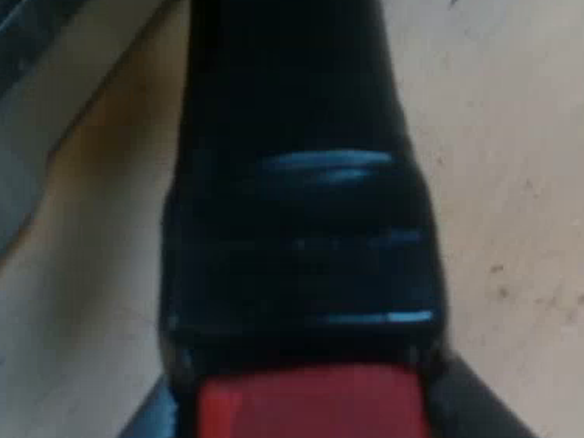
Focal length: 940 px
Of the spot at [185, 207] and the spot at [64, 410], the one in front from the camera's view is the spot at [185, 207].
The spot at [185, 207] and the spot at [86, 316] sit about 0.174 metres from each other.
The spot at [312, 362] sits 0.083 metres from the camera.
